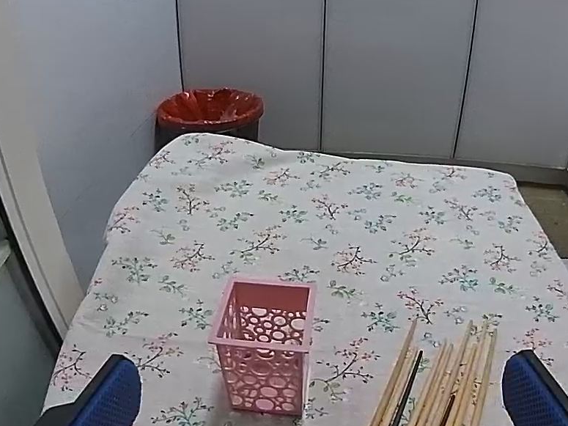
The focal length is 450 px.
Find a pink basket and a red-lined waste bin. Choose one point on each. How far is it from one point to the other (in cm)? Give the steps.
Pink basket: at (275, 369), depth ~ 35.2 cm
Red-lined waste bin: at (222, 105), depth ~ 113.0 cm
Offset in the image plane ~ 50.0 cm
Depth offset = 113.0 - 35.2 = 77.8 cm
Total distance = sqrt(offset in the image plane**2 + depth offset**2) = sqrt(50.0**2 + 77.8**2) = 92.5 cm
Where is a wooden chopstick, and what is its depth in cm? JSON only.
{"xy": [483, 389], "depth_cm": 40.7}
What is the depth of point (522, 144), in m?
1.288
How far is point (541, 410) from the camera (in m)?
0.088
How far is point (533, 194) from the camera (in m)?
1.346
